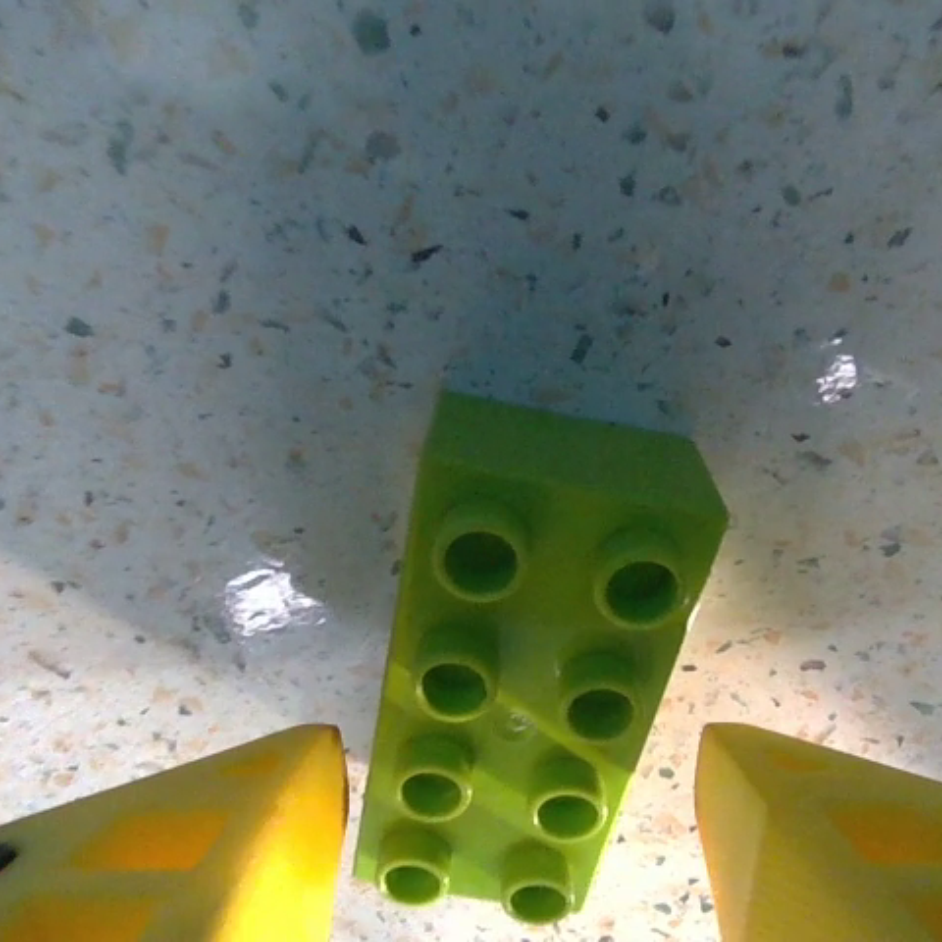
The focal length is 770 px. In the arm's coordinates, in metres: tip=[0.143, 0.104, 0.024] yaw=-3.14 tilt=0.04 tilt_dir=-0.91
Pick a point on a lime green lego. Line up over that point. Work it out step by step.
Lime green lego: at (536, 707)
Where the gripper would land: (520, 764)
Gap right in the picture ~ 0.002 m
Gap up in the picture ~ 0.011 m
Picture right, in the arm's axes = (cos(yaw), sin(yaw)) = (cos(-3.14), sin(-3.14)) = (-1.000, -0.002)
Picture up, in the arm's axes = (-sin(yaw), cos(yaw)) = (0.002, -1.000)
Move = gap right * picture right + gap up * picture up = 0.002 * (-1.000, -0.002) + 0.011 * (0.002, -1.000) = (-0.002, -0.011) m
New position = tip + move = (0.143, 0.104) + (-0.002, -0.011) = (0.141, 0.093) m
Distance to move = sqrt((-0.002)**2 + (-0.011)**2) = 0.011 m
Lined up before the move (within 0.02 m)? 0.011 < 0.02, so yes
